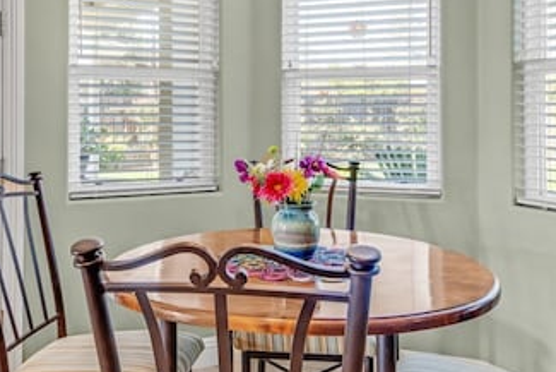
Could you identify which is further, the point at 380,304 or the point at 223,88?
the point at 223,88

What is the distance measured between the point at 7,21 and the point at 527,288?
8.12ft

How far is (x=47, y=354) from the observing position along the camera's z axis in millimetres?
1940

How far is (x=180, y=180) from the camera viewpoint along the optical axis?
309 centimetres

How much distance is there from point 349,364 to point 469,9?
2.24 m

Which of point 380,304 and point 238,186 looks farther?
point 238,186

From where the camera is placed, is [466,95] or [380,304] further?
[466,95]

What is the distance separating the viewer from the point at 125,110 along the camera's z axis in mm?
2903

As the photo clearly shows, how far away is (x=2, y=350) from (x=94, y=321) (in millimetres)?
869

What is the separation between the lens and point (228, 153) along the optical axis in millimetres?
3142

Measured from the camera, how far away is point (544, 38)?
105 inches

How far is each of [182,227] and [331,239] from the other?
1014 millimetres

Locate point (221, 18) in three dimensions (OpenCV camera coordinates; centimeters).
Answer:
(-29, -86, 310)

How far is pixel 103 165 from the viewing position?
2867 millimetres

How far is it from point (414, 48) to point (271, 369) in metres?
1.69

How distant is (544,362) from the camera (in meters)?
2.72

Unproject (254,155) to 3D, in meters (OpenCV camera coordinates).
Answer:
(-0.13, -0.16, 3.22)

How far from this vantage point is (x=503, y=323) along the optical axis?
289cm

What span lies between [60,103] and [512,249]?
2.08 metres

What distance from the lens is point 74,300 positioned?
2.79 metres

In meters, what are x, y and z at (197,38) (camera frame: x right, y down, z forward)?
(-0.41, -0.74, 3.05)
